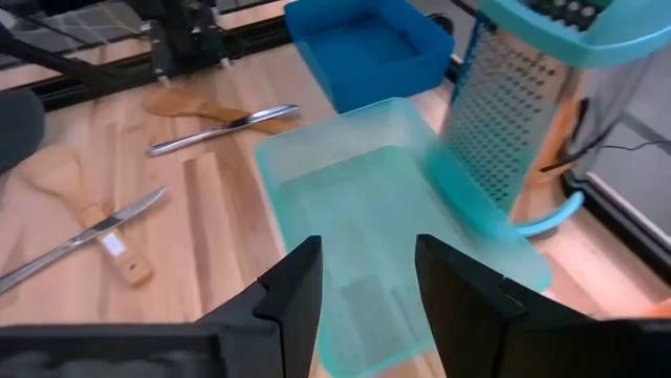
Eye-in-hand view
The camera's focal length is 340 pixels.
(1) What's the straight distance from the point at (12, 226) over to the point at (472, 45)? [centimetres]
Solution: They're about 55.9 centimetres apart.
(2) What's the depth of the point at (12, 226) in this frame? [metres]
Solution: 0.413 metres or so.
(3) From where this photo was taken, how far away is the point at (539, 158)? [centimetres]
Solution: About 26.6 centimetres.
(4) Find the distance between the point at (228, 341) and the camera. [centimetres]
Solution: Depth: 3.6 centimetres.
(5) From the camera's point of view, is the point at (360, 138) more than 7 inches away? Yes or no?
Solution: Yes.
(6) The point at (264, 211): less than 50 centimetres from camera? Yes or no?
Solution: Yes.
